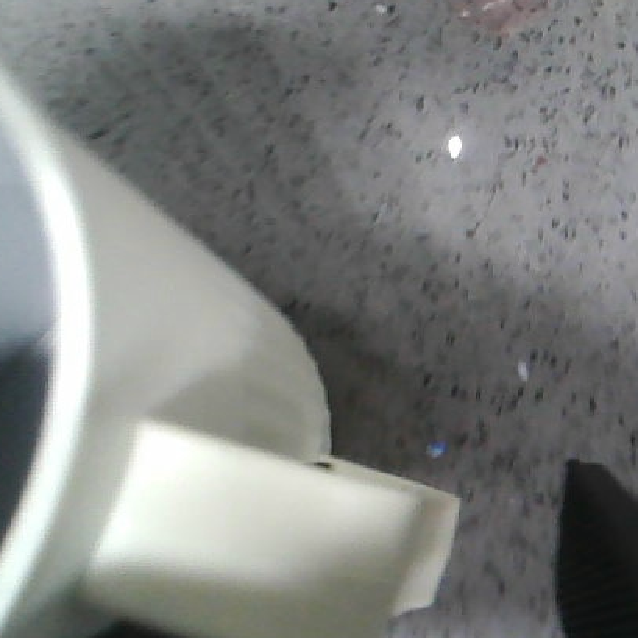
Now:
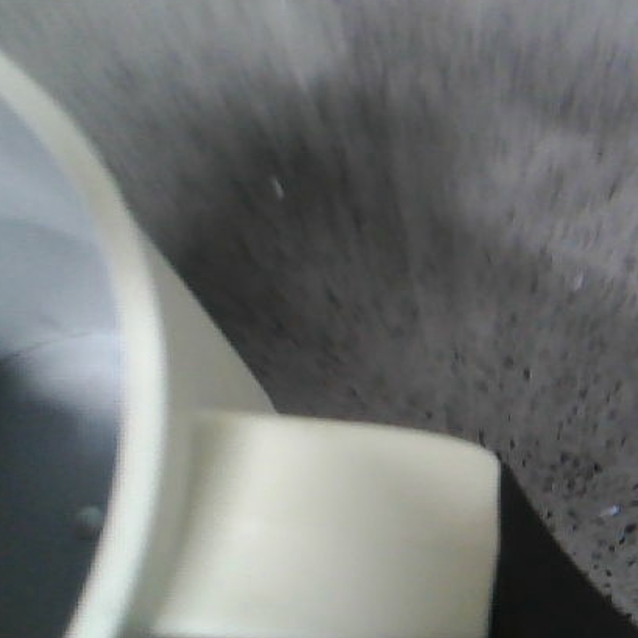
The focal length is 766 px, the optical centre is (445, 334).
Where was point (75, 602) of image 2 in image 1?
out of view
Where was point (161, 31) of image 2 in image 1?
out of view
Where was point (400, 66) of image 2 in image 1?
out of view
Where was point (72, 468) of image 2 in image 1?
out of view
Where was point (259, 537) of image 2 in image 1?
moved
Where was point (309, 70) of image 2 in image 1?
out of view
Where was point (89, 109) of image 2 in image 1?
out of view
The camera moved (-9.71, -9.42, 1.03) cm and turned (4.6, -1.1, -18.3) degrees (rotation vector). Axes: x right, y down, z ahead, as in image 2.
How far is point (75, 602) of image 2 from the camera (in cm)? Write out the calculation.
Match in image 1: out of view, so can't triangulate
Depth ~ 14.8 cm
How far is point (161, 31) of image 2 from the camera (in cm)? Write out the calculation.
Match in image 1: out of view, so can't triangulate
Depth ~ 23.2 cm
